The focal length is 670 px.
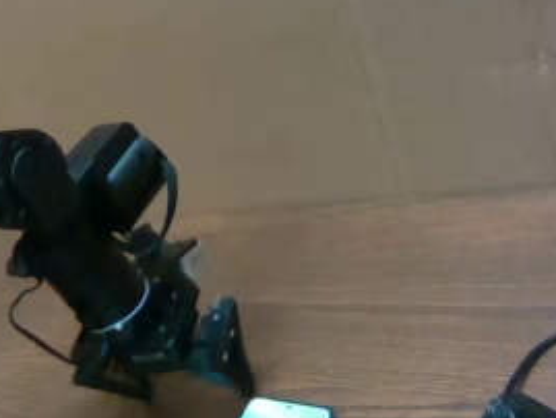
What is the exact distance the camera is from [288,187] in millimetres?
780

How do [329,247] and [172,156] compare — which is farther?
[172,156]

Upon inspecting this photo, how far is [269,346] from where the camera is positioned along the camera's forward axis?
1.975 feet

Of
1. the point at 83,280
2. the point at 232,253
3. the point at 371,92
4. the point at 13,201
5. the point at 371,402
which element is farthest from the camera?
the point at 232,253

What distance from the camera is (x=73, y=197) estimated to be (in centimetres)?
42.6

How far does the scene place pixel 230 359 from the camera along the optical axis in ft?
1.681

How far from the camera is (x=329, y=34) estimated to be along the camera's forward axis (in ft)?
2.131

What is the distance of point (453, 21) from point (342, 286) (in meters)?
0.251

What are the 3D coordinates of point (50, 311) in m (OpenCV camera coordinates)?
(-0.277, 0.126, 0.791)

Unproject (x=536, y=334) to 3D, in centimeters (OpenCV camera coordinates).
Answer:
(17.8, 8.8, 51.5)

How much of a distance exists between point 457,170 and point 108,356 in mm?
381

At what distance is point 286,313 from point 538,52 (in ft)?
1.009

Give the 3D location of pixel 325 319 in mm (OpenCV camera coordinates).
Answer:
(38, 96, 606)

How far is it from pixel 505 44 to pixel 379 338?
26.7 cm

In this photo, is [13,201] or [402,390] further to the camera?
[402,390]

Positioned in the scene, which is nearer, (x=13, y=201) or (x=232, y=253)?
(x=13, y=201)

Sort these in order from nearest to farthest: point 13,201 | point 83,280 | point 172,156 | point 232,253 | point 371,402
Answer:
point 13,201, point 83,280, point 371,402, point 232,253, point 172,156

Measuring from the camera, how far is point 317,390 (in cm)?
53.9

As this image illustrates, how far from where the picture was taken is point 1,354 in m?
0.748

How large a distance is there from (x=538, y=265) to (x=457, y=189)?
0.463ft

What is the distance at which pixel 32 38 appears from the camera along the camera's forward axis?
2.670 ft

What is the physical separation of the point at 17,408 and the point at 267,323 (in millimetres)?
271

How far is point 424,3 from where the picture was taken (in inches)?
23.64
